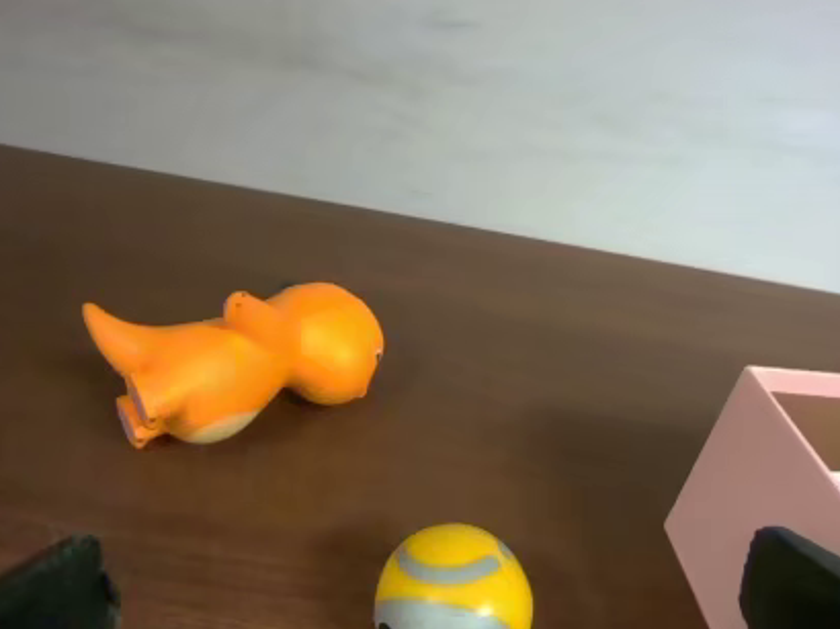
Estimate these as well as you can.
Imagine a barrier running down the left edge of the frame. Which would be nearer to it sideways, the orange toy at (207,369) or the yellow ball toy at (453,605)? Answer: the orange toy
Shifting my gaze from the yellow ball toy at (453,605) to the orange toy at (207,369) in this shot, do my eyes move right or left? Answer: left
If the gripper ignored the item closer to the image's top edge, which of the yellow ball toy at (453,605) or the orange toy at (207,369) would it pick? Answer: the yellow ball toy
